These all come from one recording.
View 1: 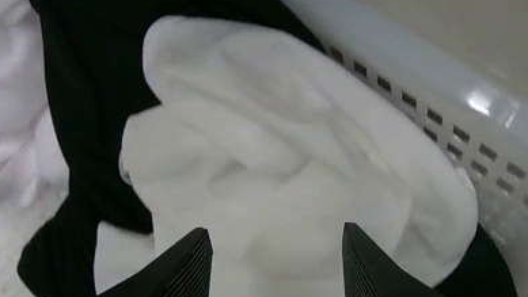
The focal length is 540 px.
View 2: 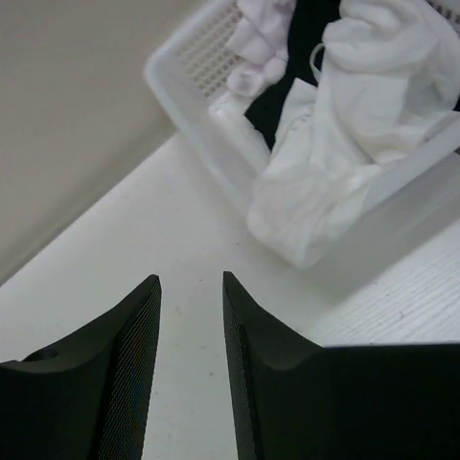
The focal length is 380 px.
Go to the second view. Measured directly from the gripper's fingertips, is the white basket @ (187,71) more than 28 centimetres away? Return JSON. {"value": true}
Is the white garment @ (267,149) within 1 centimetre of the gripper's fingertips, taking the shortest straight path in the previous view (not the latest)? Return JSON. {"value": false}
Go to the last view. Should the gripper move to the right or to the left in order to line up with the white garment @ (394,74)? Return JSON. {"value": "right"}
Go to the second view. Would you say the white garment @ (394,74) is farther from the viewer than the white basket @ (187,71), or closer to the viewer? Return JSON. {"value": "closer"}
